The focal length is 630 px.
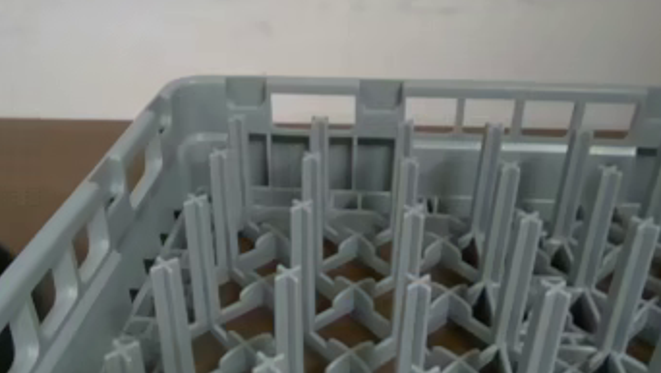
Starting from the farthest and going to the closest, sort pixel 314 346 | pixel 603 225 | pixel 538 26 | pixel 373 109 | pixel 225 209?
pixel 538 26 → pixel 373 109 → pixel 225 209 → pixel 603 225 → pixel 314 346

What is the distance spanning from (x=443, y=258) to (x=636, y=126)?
0.17 m

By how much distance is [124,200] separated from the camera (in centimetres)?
33.9

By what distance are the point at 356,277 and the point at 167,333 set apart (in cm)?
14.7

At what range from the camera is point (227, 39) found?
1.954 ft

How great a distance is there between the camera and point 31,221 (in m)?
0.46

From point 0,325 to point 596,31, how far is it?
541mm

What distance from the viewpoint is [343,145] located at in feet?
1.52

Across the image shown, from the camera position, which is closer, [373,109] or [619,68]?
[373,109]

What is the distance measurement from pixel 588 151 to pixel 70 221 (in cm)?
32.3

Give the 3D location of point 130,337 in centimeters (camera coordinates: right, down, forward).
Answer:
(-10.7, 8.1, 32.9)

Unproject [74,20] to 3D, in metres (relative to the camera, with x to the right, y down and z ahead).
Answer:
(-0.249, -0.162, 0.591)

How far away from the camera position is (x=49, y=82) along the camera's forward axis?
0.62 metres

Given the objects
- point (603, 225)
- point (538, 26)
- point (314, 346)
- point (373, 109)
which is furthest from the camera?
point (538, 26)

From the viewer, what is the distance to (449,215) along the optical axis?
459 mm

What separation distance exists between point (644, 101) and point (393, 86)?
16.7 centimetres

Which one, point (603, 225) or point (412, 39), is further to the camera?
point (412, 39)

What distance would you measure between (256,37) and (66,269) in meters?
0.37

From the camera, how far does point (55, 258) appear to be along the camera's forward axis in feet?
0.87

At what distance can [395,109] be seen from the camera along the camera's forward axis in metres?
0.45

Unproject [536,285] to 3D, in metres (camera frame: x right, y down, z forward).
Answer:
(0.119, 0.058, 0.377)

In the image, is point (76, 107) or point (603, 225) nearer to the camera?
point (603, 225)

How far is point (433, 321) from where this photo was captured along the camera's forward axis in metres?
0.35
